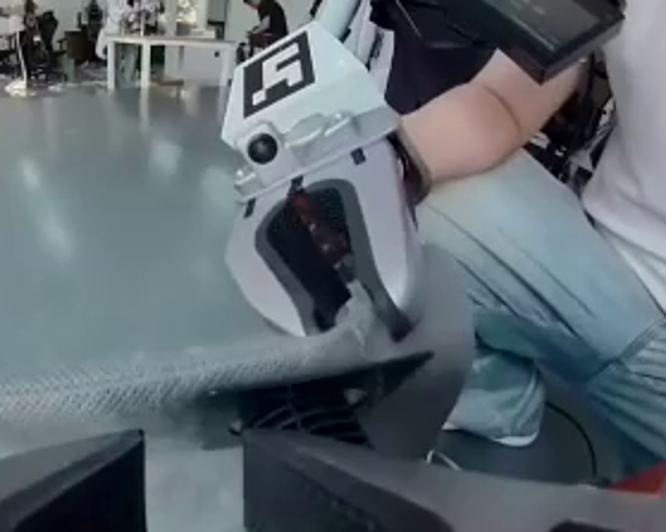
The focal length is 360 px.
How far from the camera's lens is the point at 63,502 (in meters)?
0.06

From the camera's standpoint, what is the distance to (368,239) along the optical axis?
0.14m

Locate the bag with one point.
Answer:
[122,373]

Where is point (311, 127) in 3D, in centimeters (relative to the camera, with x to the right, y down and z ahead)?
(-0.8, -7.1, 18.3)

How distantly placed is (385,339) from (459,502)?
6.4 cm

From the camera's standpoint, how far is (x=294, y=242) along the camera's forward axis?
0.18m

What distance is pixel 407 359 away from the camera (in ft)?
0.42

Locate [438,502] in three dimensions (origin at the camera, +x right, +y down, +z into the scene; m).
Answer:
(0.024, 0.046, 0.069)

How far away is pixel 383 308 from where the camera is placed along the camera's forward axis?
0.13 metres

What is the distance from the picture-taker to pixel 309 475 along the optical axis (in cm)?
8.6

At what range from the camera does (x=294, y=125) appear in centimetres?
18.5

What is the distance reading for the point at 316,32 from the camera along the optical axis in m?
0.19
